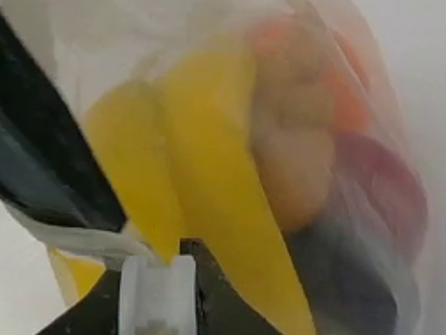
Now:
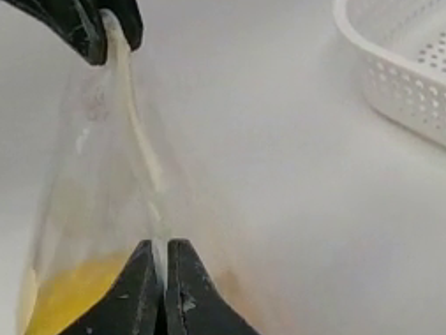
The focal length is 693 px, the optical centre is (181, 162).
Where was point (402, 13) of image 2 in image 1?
out of view
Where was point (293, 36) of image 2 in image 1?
out of view
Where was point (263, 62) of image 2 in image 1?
out of view
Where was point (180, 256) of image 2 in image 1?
on the gripper
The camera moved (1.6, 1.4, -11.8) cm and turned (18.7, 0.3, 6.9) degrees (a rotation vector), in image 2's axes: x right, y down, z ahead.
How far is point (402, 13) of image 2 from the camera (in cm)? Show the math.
In image 1: out of view, so can't triangulate
Depth ≈ 61.9 cm
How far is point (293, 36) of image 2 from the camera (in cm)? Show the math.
In image 1: out of view, so can't triangulate
Depth ≈ 67.1 cm
